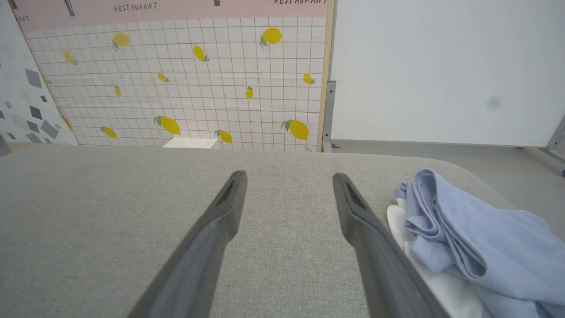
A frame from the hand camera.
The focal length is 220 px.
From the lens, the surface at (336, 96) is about 1.02 meters away.
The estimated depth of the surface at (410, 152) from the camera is 1.12 meters.
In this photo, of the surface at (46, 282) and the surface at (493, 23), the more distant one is the surface at (493, 23).
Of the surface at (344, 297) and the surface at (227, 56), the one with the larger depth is the surface at (227, 56).
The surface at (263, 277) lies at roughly 0.22 meters from the camera.
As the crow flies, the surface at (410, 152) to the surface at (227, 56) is 0.98 meters.
